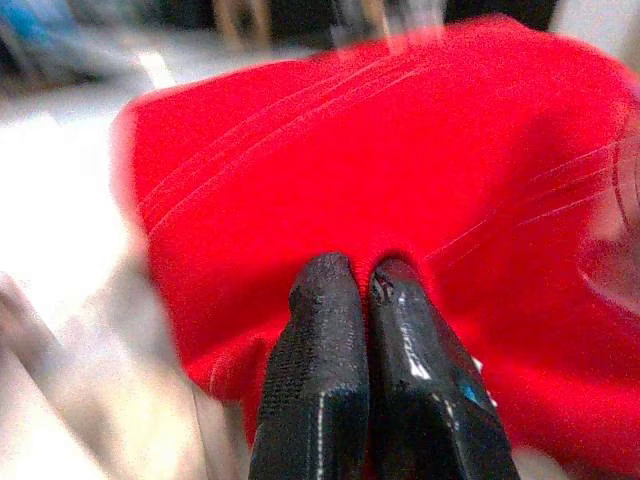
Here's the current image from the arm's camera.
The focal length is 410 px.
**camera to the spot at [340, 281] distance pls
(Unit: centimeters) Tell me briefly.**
The spot at [340, 281] lies at roughly 7.4 cm from the camera.

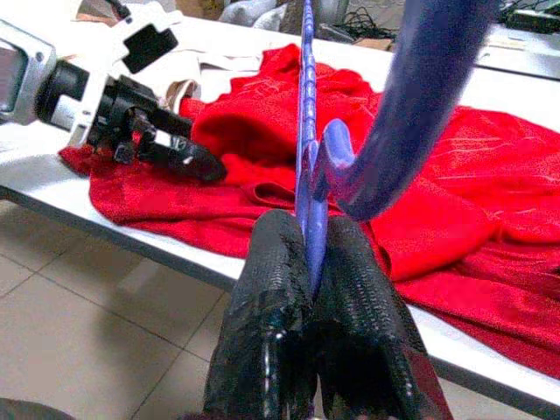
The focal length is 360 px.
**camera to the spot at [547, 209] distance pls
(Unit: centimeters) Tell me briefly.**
The spot at [547, 209] lies at roughly 25.1 cm from the camera.

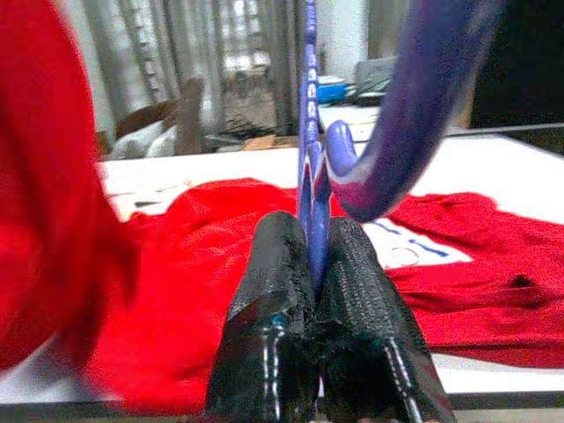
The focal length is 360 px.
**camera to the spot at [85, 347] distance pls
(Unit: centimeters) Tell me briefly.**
The spot at [85, 347] lies at roughly 24.2 cm from the camera.

